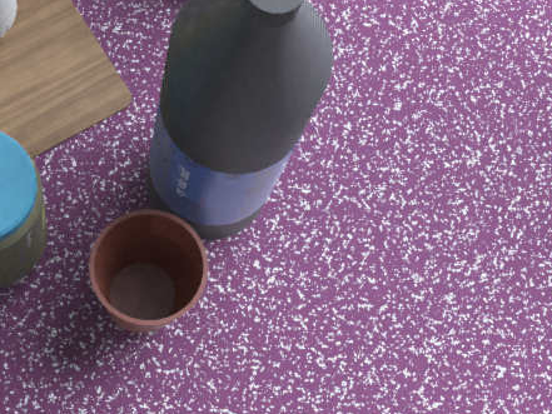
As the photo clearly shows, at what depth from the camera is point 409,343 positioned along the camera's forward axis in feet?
2.72

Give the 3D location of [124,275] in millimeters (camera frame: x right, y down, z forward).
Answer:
(-104, 47, 807)

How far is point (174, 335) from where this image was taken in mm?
805

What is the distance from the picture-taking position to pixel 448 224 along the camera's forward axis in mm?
860

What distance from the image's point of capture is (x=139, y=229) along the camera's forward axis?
0.75 meters

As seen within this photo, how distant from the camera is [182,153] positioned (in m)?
0.68

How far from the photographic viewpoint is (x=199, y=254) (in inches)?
28.93

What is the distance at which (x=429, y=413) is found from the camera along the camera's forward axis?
81.9 centimetres

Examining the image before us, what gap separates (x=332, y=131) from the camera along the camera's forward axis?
0.86 m

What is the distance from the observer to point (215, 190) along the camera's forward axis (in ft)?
2.34
